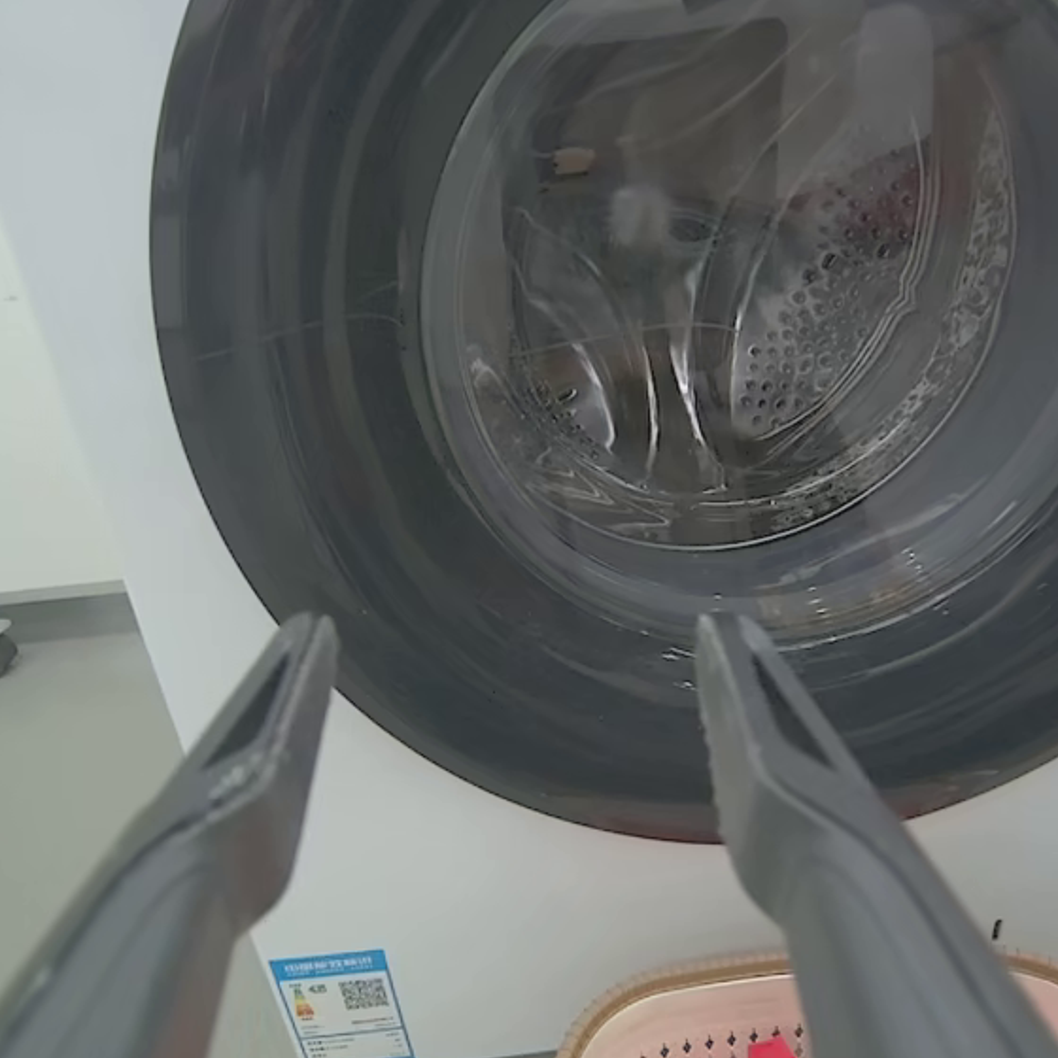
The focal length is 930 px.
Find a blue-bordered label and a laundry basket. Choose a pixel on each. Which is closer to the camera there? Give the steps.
Blue-bordered label: at (342, 1009), depth ≈ 57.8 cm
Laundry basket: at (679, 1023), depth ≈ 50.2 cm
Compare the depths: 50.2 < 57.8
Closer to the camera: laundry basket
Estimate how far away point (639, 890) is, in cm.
53.1
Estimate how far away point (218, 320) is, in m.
0.343
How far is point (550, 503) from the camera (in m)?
0.429
